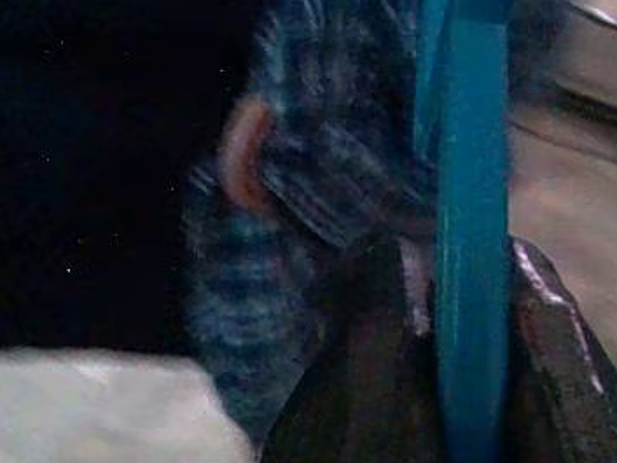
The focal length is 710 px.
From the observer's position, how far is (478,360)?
0.213 feet

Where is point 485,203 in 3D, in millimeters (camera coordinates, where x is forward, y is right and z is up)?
(71, 18, 3)

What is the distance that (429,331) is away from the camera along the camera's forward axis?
0.224 ft

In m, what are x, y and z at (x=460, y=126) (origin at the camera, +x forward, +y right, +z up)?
(0.075, 0.016, 0.011)

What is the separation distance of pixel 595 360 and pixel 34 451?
2.880 ft

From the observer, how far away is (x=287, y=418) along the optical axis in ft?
0.21

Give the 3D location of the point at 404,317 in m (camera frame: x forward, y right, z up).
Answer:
(0.069, 0.009, -0.008)

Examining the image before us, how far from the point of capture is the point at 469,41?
8.0 cm

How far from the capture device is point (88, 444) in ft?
2.78

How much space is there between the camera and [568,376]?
0.06 m

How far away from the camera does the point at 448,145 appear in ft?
0.25

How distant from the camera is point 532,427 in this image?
61mm

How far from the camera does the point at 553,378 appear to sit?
0.202ft
